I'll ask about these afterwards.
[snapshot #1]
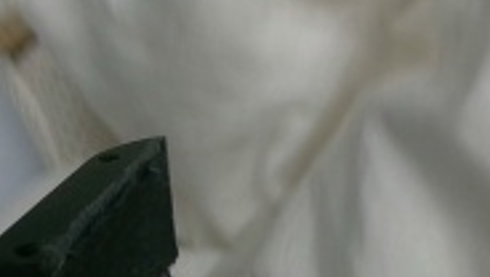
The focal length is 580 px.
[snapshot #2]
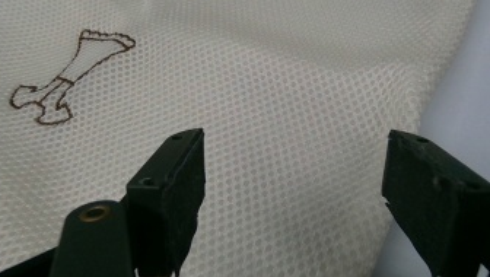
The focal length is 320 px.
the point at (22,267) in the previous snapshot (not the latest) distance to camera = 3 inches
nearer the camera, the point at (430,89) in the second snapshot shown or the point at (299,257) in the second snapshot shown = the point at (299,257) in the second snapshot shown
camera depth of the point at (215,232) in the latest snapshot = 5 inches
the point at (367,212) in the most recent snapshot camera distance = 5 inches
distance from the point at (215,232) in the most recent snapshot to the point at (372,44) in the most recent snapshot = 5 inches
